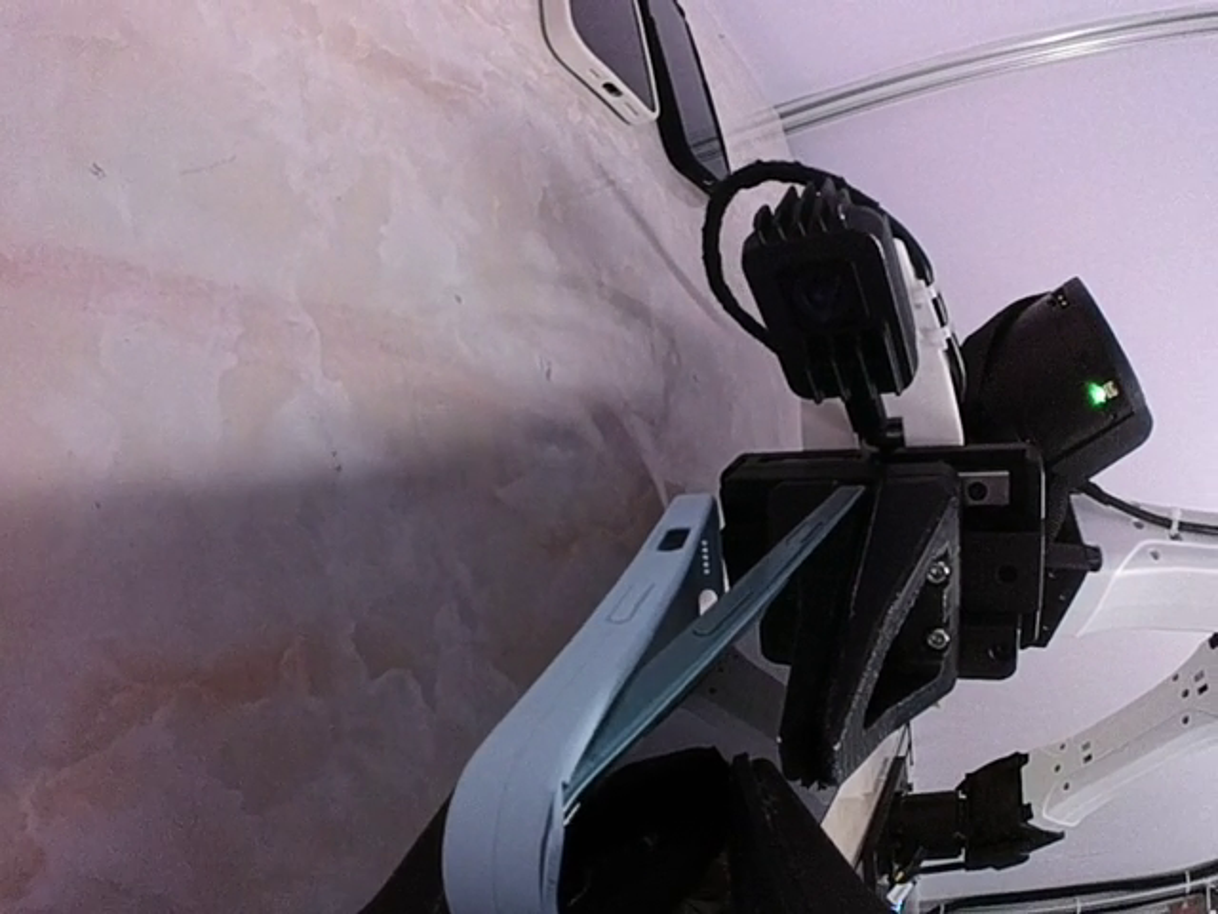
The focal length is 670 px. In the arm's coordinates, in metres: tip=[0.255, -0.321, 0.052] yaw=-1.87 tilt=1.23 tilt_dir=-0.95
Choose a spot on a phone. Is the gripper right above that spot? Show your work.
Phone: at (594, 37)
Spot straight below the gripper: (619, 791)
Error right in the image ≈ 0.036 m (measured in the arm's xy plane; from this camera angle, the point appears left of the landing spot)
Error up in the image ≈ 0.255 m
Image right, in the arm's axes = (cos(yaw), sin(yaw)) = (cos(-1.87), sin(-1.87)) = (-0.295, -0.956)
Image up, in the arm's axes = (-sin(yaw), cos(yaw)) = (0.956, -0.295)
Move = error right × image right + error up × image up = 0.036 × (-0.295, -0.956) + 0.255 × (0.956, -0.295) = (0.233, -0.110) m
New position = tip + move = (0.255, -0.321) + (0.233, -0.110) = (0.488, -0.431) m
Distance to move = √(0.233² + (-0.110)²) = 0.258 m
Lined up (within 0.02 m)? 0.258 ≥ 0.02, so no
